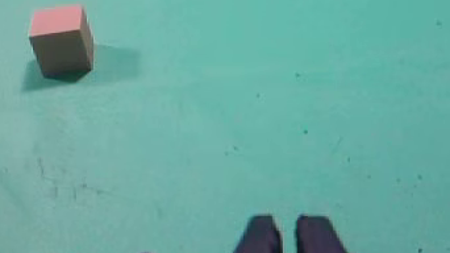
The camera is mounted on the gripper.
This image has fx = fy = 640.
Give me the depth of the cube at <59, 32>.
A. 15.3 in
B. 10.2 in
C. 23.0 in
A. 15.3 in

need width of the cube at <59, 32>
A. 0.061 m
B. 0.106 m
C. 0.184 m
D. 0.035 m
D. 0.035 m

